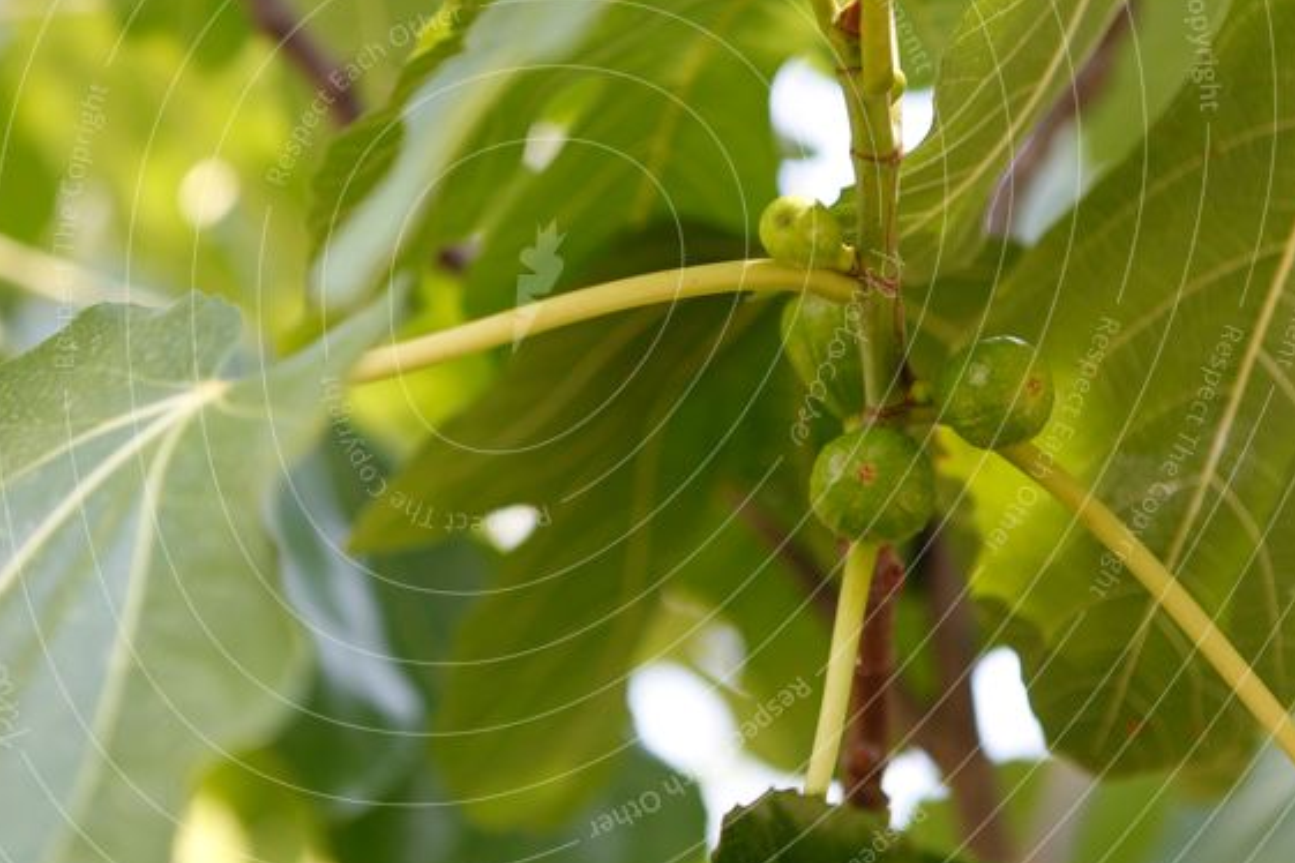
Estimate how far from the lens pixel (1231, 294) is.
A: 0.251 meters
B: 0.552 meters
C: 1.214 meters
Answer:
B
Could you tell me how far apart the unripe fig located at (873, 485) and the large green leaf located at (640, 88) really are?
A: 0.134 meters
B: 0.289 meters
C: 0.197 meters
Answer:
A
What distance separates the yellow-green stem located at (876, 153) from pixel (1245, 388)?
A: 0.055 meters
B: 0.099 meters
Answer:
B
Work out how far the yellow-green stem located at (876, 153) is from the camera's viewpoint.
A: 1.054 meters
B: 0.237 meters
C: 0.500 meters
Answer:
C
